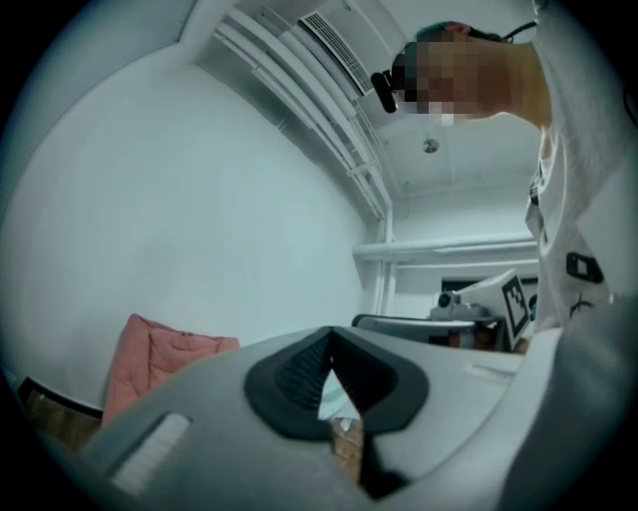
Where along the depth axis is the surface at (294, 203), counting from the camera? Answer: about 1.40 m
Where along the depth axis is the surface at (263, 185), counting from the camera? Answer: about 1.15 m
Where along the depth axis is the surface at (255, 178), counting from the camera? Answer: about 1.09 m
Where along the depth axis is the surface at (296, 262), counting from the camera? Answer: about 1.38 m
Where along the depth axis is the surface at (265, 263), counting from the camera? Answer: about 1.15 m
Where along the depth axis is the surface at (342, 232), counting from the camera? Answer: about 1.98 m
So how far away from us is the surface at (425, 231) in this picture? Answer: about 1.88 m
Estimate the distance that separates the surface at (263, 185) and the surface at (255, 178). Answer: about 0.09 m
